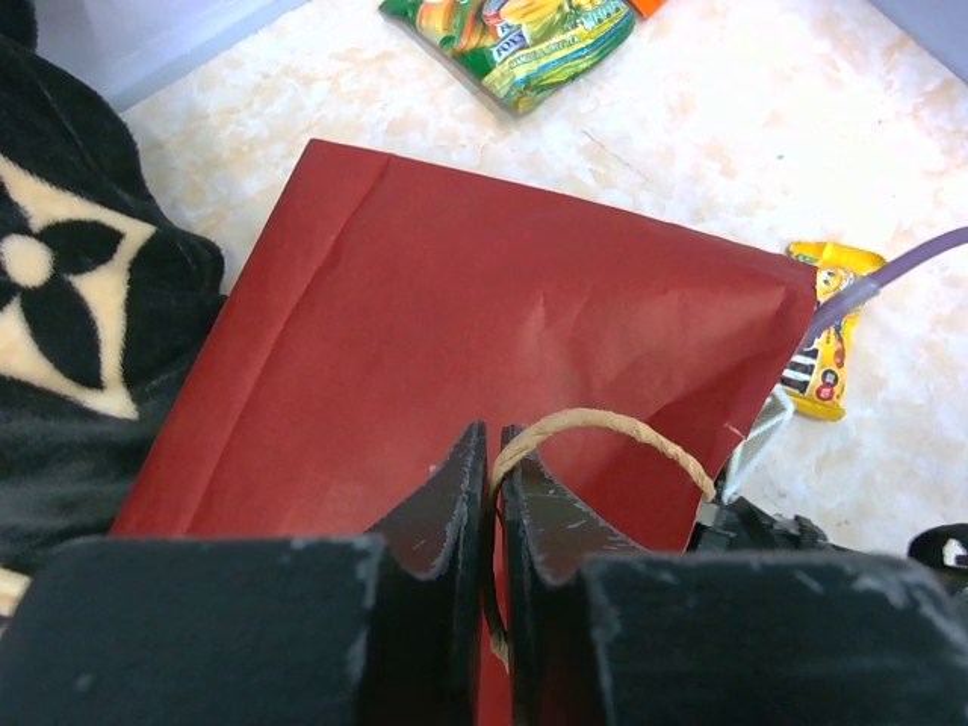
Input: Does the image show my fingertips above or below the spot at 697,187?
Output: below
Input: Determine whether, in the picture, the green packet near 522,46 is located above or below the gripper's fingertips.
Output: above
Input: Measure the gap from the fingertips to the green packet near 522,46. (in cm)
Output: 37.3
